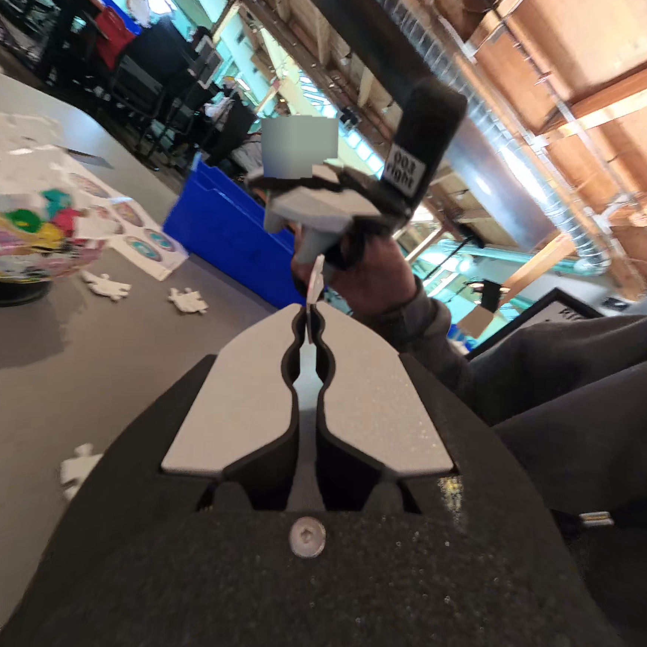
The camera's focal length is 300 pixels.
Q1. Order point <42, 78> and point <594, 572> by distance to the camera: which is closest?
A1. Point <594, 572>

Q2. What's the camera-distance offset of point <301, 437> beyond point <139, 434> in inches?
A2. About 10.1 in

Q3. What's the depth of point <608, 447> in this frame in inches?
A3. About 9.7 in

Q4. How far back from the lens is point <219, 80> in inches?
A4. About 161.9 in

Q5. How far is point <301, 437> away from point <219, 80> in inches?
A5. About 209.6 in

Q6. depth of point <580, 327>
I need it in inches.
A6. About 14.4 in

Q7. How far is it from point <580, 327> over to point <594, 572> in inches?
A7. About 10.1 in

